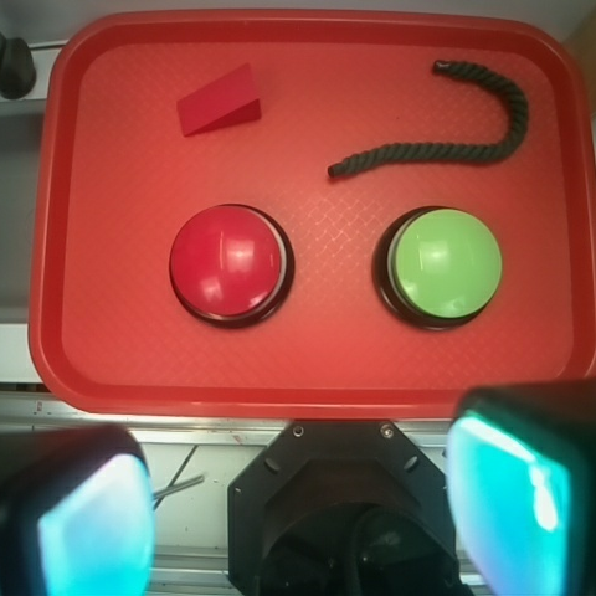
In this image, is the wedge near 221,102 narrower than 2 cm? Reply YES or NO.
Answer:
NO
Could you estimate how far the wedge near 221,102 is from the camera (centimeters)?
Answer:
29.2 cm
